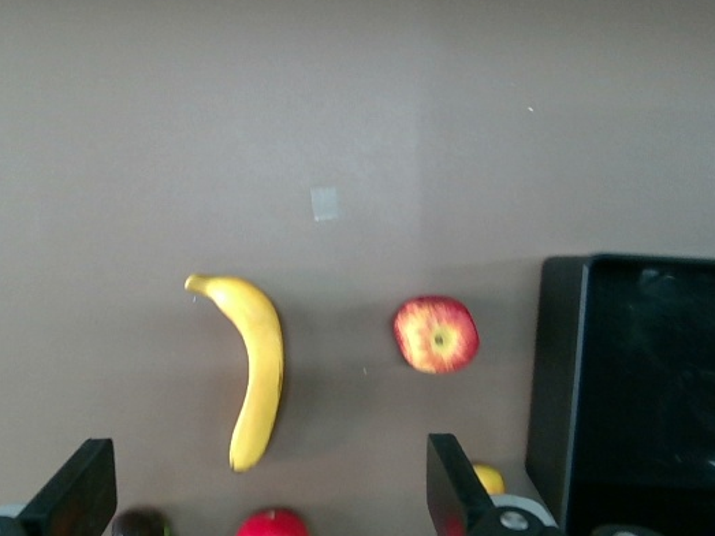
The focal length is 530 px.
the apple near (x=435, y=330) est. width	0.068 meters
the box near (x=636, y=419) camera range	0.515 meters
depth reading for the apple near (x=435, y=330)	0.460 meters
